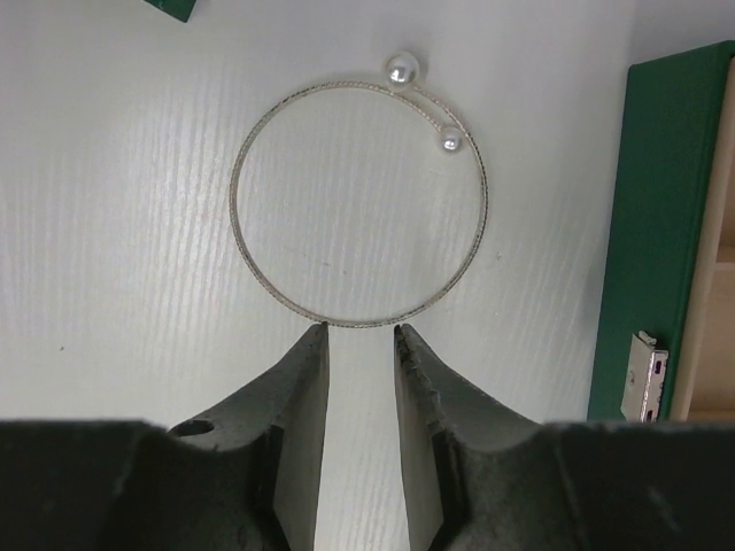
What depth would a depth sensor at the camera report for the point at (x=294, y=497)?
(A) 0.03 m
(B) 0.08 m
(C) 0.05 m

B

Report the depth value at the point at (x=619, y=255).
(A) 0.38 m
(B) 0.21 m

B

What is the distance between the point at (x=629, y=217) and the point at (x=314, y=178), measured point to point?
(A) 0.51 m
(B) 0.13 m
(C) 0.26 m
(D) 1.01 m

B

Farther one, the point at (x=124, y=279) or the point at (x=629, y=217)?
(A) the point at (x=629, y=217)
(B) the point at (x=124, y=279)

B

